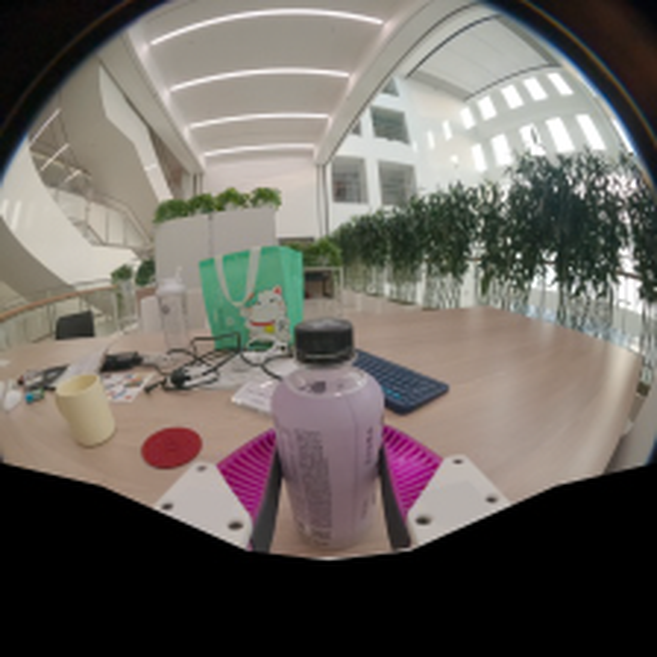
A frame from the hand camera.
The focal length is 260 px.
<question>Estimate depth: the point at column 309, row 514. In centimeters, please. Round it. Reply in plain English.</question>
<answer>In camera coordinates, the point at column 309, row 514 has a depth of 11 centimeters.</answer>
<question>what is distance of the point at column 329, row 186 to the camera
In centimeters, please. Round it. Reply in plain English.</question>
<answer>The camera is separated from the point at column 329, row 186 by 632 centimeters.</answer>
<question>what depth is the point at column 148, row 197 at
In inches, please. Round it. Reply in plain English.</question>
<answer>The z-distance from the camera to the point at column 148, row 197 is 175 inches.</answer>
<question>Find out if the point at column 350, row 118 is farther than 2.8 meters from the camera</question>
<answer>Yes</answer>
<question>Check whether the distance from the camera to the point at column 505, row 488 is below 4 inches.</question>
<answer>No</answer>
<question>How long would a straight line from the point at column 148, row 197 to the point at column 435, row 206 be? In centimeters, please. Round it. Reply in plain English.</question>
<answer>The segment joining the point at column 148, row 197 and the point at column 435, row 206 has a length of 627 centimeters.</answer>
